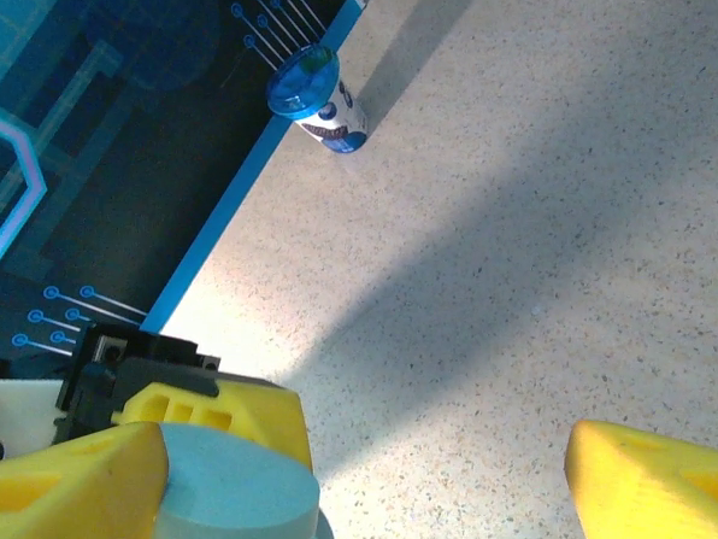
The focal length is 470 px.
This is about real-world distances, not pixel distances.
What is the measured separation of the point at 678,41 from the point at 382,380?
397 millimetres

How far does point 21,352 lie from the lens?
61.7 cm

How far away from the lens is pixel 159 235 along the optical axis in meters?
0.697

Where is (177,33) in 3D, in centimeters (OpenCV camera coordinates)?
(-24.2, -31.5, 62.5)

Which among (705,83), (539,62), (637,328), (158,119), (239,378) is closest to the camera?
(239,378)

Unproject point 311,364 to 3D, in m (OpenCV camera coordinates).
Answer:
(-0.049, 0.098, 0.487)

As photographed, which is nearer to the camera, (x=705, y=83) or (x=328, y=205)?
(x=705, y=83)

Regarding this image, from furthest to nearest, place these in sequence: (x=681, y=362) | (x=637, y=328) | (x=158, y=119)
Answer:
(x=158, y=119) > (x=637, y=328) > (x=681, y=362)

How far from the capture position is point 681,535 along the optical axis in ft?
0.203

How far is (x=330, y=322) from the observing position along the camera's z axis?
0.496 meters

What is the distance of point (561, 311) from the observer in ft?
1.210

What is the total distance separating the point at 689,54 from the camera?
398 mm

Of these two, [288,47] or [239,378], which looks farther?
[288,47]

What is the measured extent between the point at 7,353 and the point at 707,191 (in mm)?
781

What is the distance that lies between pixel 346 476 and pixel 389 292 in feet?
0.572

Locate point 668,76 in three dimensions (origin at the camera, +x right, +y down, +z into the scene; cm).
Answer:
(26.5, -16.5, 40.0)

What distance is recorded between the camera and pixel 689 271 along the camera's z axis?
331 mm

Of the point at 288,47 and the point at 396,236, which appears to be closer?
the point at 396,236

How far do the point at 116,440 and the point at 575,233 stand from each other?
0.384m

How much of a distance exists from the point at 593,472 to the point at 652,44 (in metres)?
0.471

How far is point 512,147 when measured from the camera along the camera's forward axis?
1.510ft

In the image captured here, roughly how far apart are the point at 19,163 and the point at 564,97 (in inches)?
24.04

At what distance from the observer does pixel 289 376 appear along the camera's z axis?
0.497m
